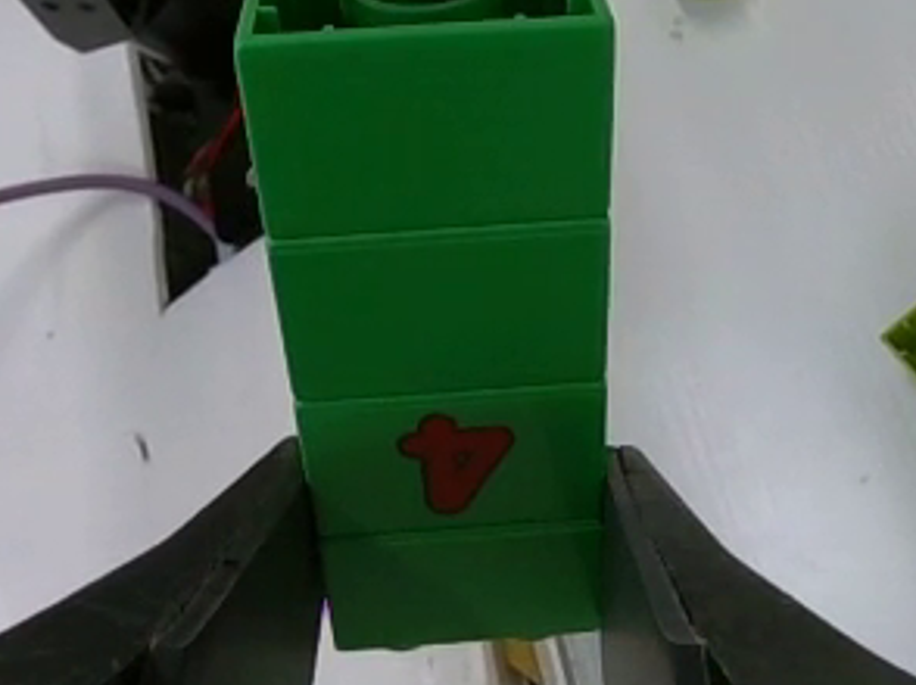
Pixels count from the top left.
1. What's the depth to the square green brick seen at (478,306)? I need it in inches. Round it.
5 inches
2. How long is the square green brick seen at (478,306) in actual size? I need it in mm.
31 millimeters
